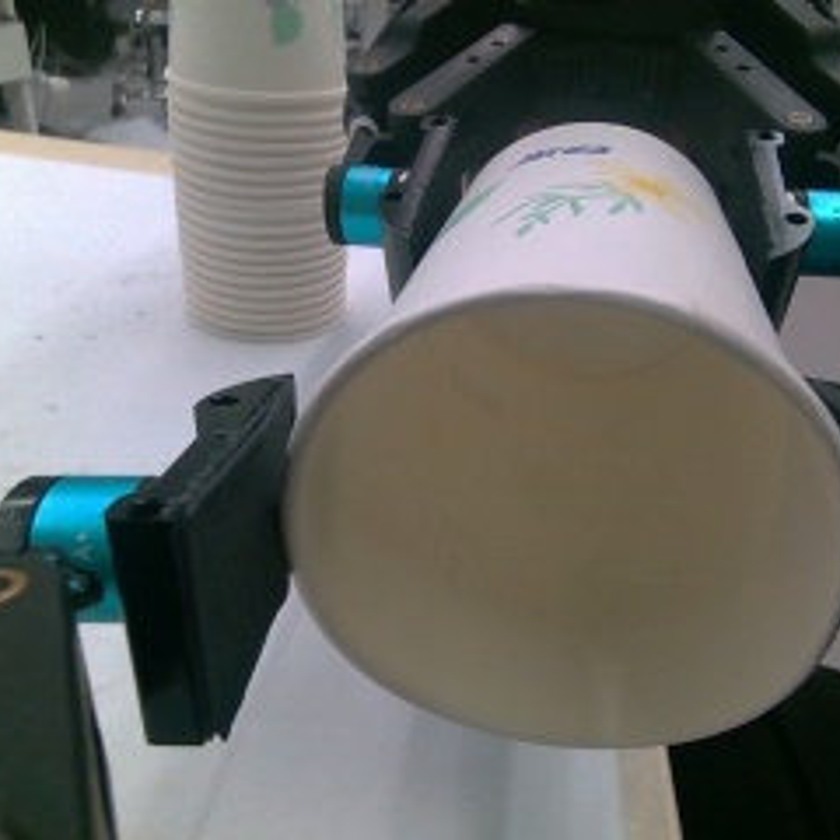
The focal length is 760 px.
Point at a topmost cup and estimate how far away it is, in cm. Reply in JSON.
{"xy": [250, 43], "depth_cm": 26.8}
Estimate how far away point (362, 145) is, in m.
0.157
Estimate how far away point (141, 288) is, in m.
0.357
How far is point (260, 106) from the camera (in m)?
0.278
